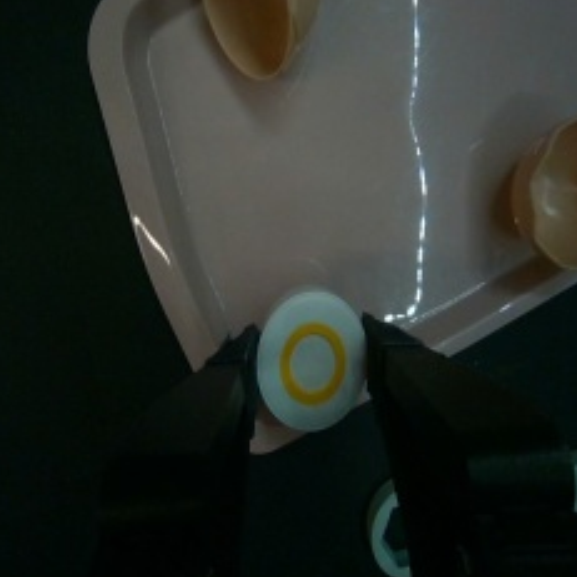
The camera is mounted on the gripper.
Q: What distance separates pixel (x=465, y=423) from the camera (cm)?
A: About 7.8 cm from the camera.
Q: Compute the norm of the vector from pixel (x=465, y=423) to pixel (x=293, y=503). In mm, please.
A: Somewhere around 114 mm.
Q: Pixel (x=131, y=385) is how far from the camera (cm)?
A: Depth: 16.4 cm.
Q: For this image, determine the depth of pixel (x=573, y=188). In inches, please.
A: Maybe 6.0 in.
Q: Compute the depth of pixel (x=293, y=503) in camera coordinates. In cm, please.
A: The camera is 17.4 cm from pixel (x=293, y=503).
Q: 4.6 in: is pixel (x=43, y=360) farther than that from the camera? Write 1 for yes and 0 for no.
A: 1
